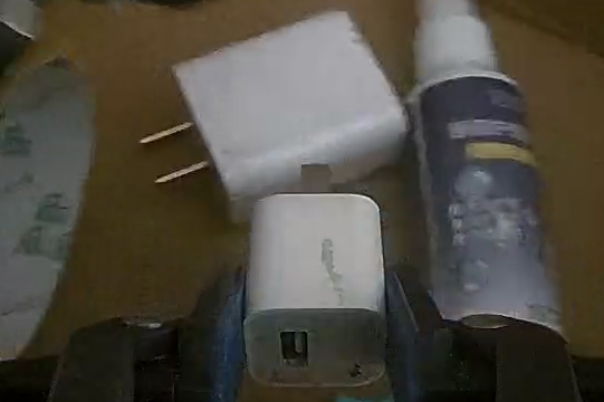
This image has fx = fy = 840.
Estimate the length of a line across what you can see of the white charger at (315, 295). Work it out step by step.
True span ≈ 3.4 cm
Edge pixels: (315, 193), (315, 389)
Span in pixels = 389 − 193 = 196 px
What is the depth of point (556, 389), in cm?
7.9
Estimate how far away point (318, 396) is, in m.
0.200
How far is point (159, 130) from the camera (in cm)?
24.0
